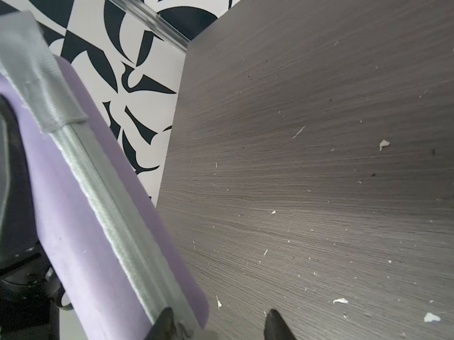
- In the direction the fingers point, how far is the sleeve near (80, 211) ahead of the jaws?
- ~22 mm
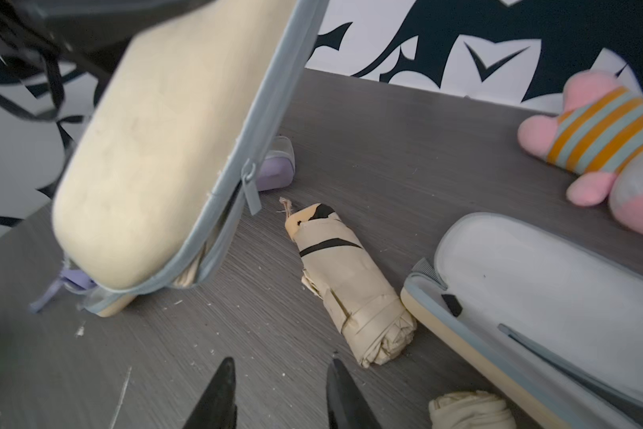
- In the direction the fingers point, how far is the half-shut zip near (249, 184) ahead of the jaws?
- ~45 mm
